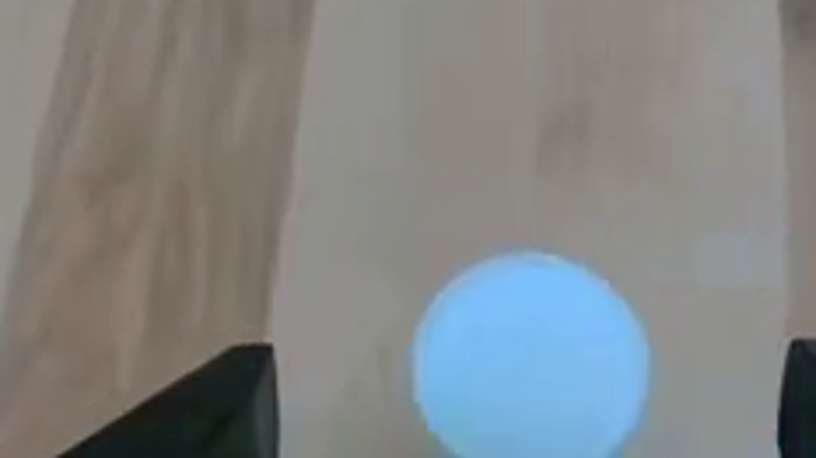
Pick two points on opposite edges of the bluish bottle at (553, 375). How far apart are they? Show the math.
Physical span ≈ 2.6 cm
Edges: (428, 433), (644, 333)
Span in pixels = sqrt((644 - 428)^2 + (433 - 333)^2) = 238 px
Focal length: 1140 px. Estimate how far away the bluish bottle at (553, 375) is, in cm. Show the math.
Depth = focal length * physical span / span in pixels = 1140 * 2.6 / 238 = 12.5 cm
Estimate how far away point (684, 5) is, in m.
0.21
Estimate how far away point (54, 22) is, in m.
0.22
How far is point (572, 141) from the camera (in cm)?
20.4
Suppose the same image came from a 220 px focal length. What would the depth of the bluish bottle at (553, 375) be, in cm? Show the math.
Depth = focal length * physical span / span in pixels = 220 * 2.6 / 238 = 2.4 cm
